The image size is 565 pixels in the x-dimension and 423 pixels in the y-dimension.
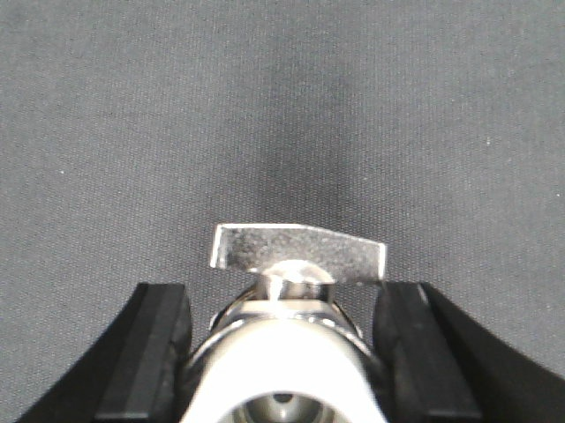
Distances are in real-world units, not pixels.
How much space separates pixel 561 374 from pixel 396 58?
0.686 feet

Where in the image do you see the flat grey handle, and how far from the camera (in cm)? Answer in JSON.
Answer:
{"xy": [299, 254], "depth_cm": 10.8}

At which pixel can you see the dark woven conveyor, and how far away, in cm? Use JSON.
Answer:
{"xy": [282, 106], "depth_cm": 28.8}

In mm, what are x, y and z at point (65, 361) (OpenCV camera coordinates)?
(-128, 98, 262)

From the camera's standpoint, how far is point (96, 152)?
0.288m

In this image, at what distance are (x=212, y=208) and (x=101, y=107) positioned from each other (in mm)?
103

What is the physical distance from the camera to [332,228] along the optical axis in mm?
264

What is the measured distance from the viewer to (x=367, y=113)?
11.01 inches

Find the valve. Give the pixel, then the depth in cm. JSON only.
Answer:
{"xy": [282, 353], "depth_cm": 8.5}

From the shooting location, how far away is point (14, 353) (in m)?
0.264

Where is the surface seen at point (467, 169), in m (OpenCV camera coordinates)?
(0.112, -0.017, 0.266)

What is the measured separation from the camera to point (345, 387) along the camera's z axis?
0.266ft

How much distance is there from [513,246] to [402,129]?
9.4 cm

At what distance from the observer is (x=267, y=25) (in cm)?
30.1

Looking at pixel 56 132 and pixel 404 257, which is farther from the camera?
pixel 56 132

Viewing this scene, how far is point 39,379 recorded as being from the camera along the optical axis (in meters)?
0.260

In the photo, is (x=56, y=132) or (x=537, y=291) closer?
(x=537, y=291)

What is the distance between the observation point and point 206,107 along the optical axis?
0.290 meters

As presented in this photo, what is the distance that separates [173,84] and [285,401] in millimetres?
238
